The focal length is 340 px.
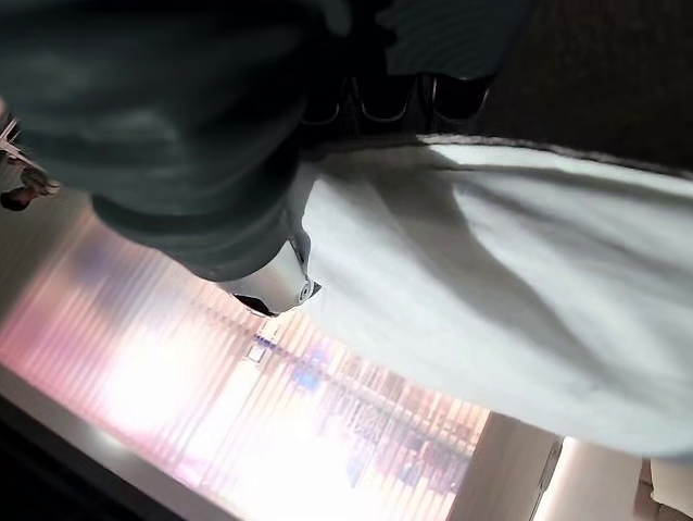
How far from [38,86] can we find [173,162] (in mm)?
38

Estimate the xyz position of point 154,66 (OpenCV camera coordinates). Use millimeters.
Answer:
(-50, -50, 90)

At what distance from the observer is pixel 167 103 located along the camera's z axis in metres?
0.097

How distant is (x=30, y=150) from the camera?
111 mm

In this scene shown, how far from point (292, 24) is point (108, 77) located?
5.7cm

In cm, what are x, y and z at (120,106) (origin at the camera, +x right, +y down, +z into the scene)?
(-6.3, -4.3, 9.5)

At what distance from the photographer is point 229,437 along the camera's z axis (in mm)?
1776

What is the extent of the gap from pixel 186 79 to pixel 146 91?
11 mm

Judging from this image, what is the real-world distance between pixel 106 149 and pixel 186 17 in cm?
4.8

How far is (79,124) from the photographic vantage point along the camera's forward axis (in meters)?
0.102

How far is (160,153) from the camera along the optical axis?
107 mm

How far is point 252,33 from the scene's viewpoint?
0.336 ft

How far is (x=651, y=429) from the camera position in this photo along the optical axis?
13.9 cm

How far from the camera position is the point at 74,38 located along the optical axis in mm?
83

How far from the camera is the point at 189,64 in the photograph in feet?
0.309

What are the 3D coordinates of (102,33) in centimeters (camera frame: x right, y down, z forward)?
(-5.9, -5.5, 8.3)
